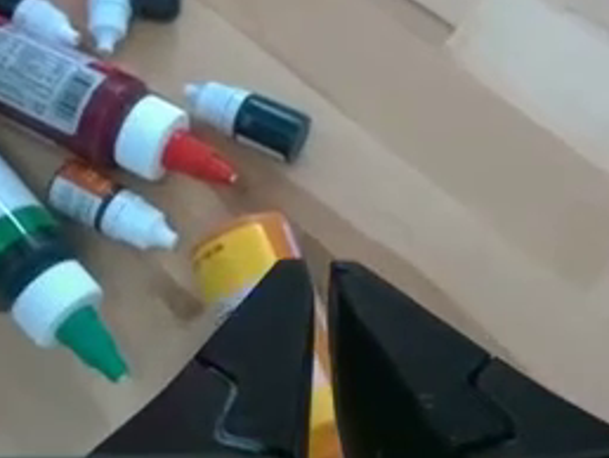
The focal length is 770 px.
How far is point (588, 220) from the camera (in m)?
0.274
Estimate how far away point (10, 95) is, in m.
0.270
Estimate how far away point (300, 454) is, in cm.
6.3
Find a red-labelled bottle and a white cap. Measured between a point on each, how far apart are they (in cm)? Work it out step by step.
Red-labelled bottle: pixel (43, 83), depth ≈ 27.0 cm
White cap: pixel (154, 119), depth ≈ 26.6 cm
Difference in the image plane ≈ 4.2 cm
Depth difference = 27.0 − 26.6 = 0.4 cm
Distance = √(difference in the image plane² + depth difference²) = √(4.2² + 0.4²) = 4.2 cm
